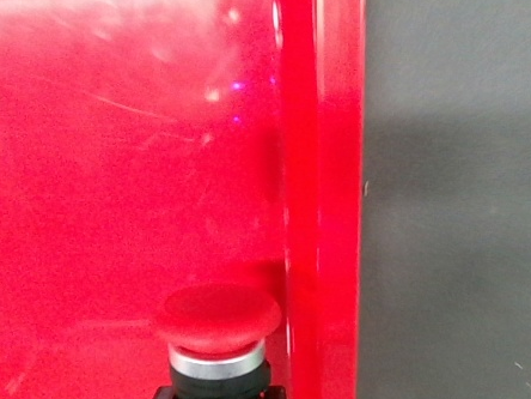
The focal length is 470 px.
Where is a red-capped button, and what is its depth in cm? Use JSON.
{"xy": [208, 319], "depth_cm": 14.2}
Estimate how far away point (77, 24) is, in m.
0.162
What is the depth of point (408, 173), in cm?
18.2
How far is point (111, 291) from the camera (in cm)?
20.2
